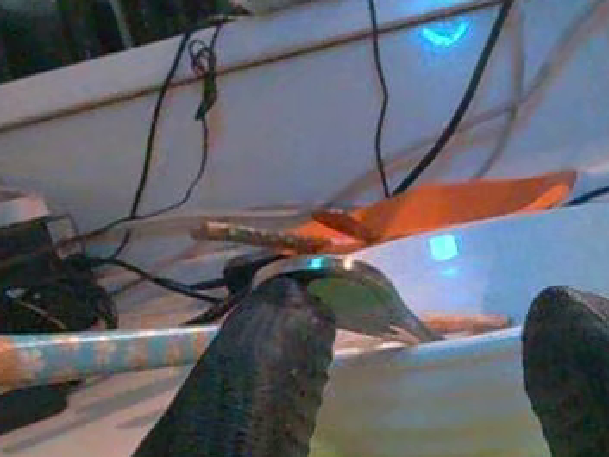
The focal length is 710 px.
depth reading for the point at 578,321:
8.4 centimeters
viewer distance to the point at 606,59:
57.5 centimeters
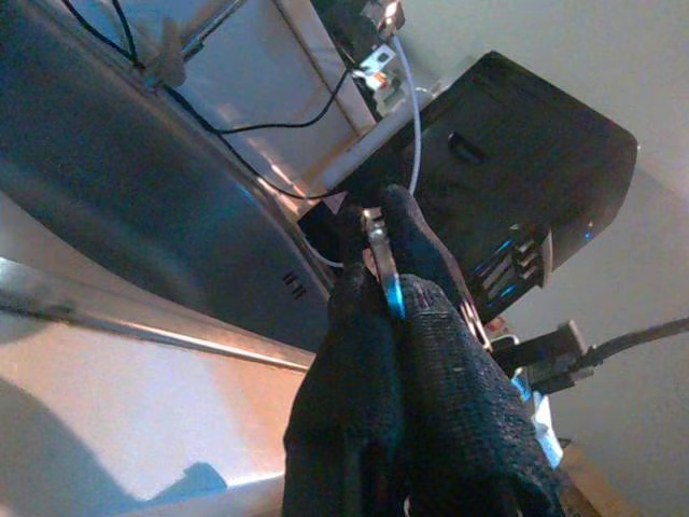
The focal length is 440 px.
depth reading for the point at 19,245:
15.7 centimeters
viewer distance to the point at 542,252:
69.8 centimeters
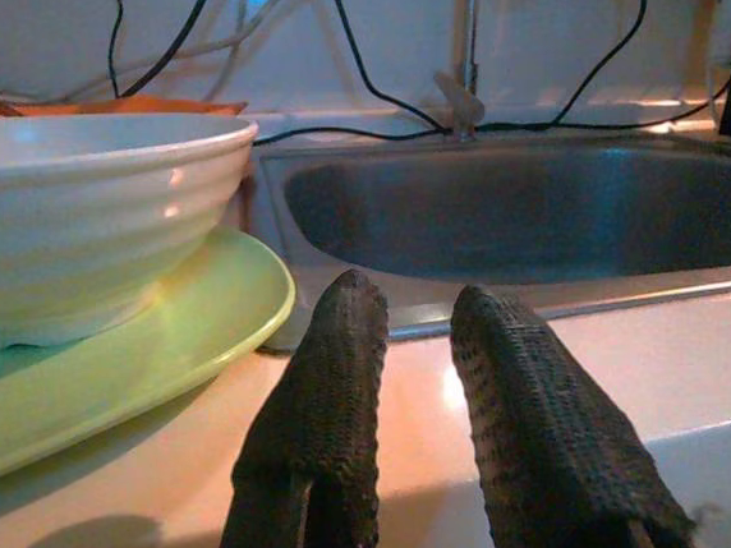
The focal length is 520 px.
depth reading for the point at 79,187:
13.2 centimeters
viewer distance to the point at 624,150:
58.1 centimeters
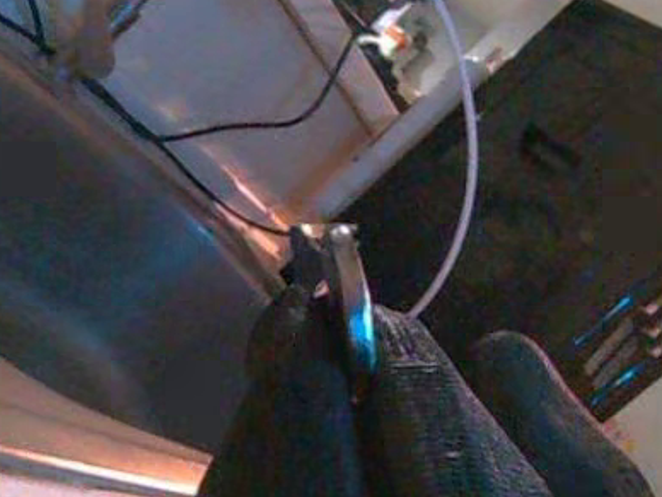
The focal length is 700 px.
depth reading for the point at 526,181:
67.0 centimeters
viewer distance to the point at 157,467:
22.2 centimeters
